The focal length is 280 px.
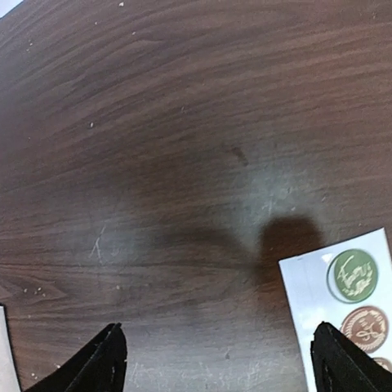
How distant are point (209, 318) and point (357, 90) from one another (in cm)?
17.7

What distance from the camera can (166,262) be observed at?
0.18 metres

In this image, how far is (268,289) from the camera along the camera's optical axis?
0.15 meters

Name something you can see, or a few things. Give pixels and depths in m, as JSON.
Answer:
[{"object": "green sticker", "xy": [353, 274], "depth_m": 0.139}]

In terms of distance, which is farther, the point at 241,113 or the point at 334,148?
the point at 241,113

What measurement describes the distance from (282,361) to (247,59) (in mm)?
206

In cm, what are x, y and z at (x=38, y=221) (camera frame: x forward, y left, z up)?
(21.8, 14.0, -2.3)

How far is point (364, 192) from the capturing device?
0.476 feet

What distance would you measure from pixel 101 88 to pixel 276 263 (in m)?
0.19

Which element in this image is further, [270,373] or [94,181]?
[94,181]

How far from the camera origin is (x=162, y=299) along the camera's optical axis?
174 mm

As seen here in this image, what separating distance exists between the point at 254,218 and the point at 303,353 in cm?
9.2

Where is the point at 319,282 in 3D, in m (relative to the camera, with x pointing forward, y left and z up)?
(0.145, -0.072, -0.051)

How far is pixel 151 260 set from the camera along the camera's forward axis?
180 millimetres

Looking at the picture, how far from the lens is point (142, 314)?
0.582ft

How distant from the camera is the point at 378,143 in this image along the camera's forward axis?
146 millimetres

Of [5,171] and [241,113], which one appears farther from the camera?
[5,171]

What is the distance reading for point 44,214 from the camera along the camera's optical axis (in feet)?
0.71
